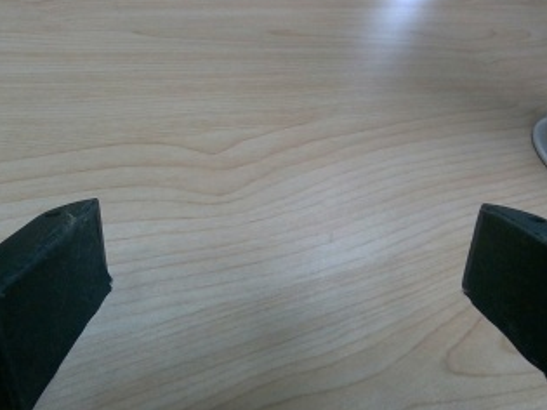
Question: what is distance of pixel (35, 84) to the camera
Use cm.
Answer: It's about 18.4 cm away.

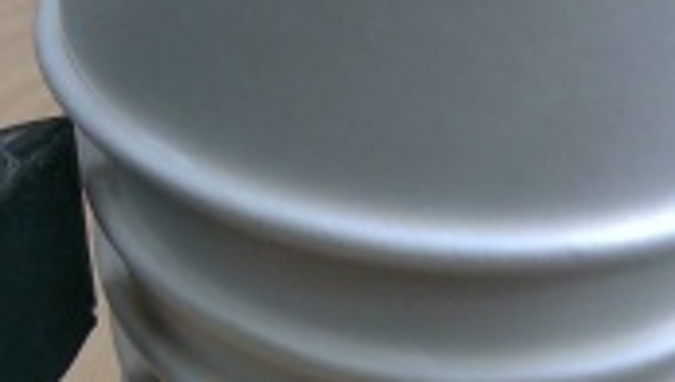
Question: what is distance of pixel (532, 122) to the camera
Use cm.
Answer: It's about 6.5 cm away.

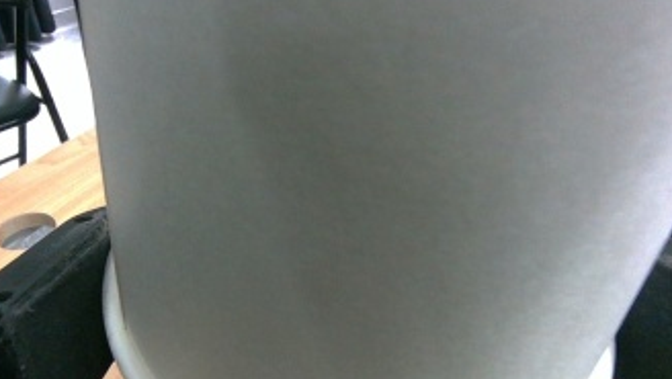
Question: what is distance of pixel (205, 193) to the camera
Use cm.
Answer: It's about 4.7 cm away.

